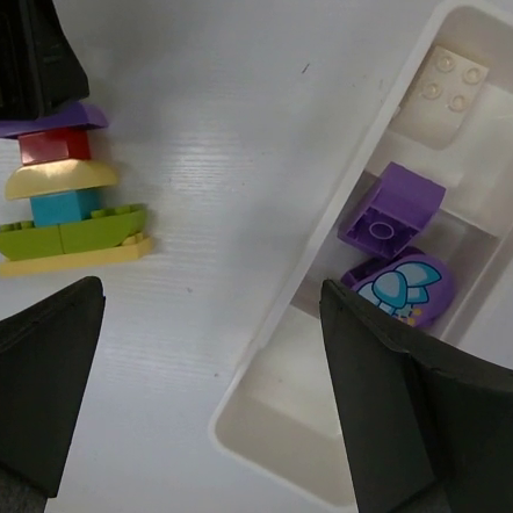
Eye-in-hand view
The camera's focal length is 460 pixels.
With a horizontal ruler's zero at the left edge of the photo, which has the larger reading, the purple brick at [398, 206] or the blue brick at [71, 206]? the purple brick
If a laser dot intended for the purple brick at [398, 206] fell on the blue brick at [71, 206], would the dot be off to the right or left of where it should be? left
